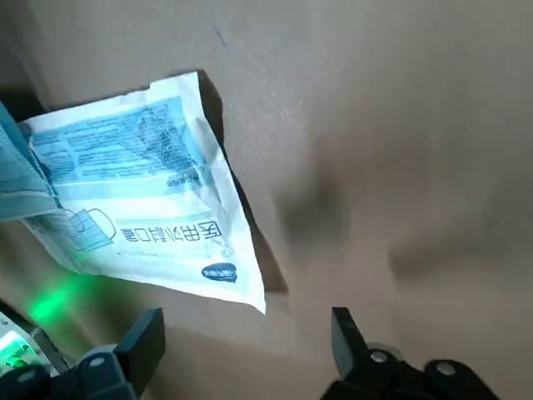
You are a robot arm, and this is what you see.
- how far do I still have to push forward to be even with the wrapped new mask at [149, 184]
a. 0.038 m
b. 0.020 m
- a
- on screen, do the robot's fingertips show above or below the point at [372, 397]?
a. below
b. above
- b
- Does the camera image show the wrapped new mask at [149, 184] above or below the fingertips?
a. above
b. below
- a
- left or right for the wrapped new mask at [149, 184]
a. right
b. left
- b
